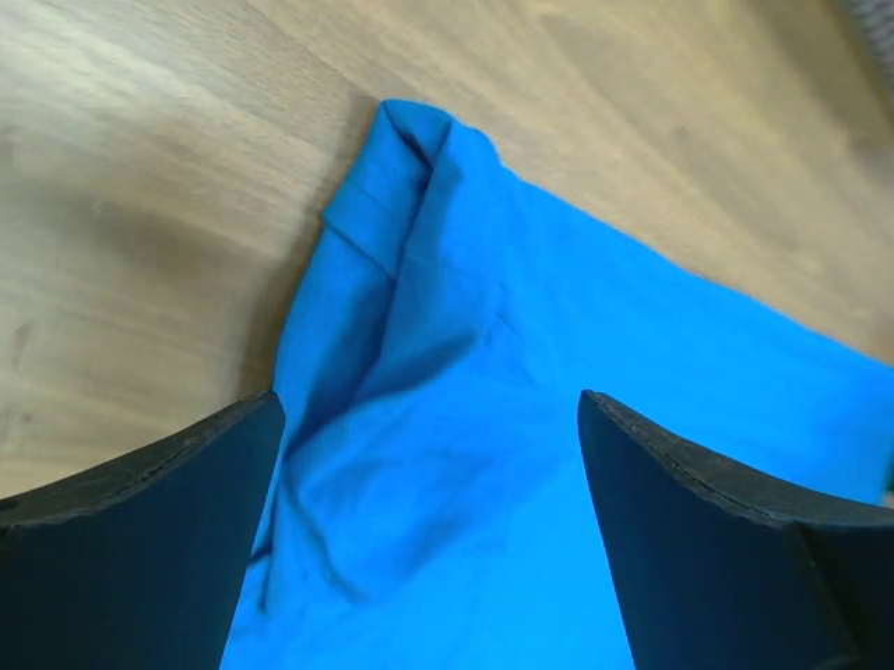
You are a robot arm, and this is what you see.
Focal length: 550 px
axial distance tip to the blue cloth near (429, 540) ... 1.0 centimetres
the blue cloth left-right offset from the gripper axis ... 0.4 centimetres to the left
